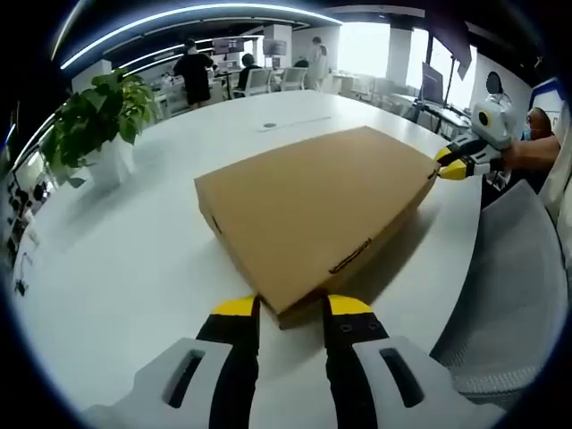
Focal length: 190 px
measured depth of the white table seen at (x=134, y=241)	22.1 cm
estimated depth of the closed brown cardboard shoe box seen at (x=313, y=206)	13.8 cm
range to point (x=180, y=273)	19.4 cm
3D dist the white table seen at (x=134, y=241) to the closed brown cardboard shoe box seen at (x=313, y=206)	28.5 cm
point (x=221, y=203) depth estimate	14.2 cm
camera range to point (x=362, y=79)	364.1 cm
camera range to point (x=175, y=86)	200.7 cm
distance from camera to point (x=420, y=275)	19.4 cm
